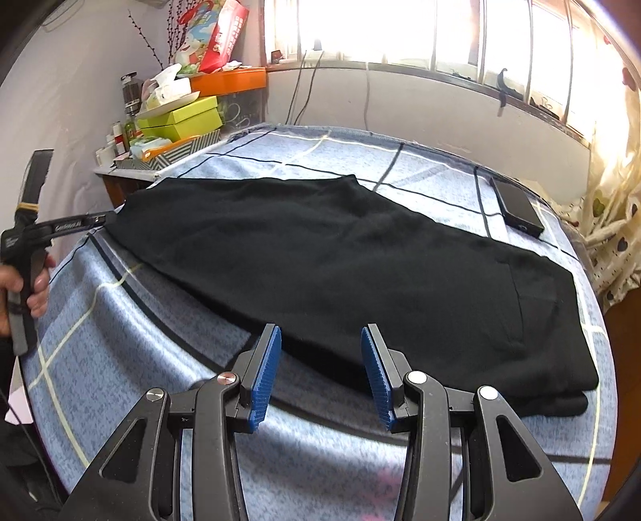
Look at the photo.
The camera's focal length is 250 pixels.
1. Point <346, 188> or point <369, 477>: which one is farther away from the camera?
Checking point <346, 188> against point <369, 477>, the farther from the camera turns out to be point <346, 188>.
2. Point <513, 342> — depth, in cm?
The camera sees point <513, 342> at a depth of 13.8 centimetres.
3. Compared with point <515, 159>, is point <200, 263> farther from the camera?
No
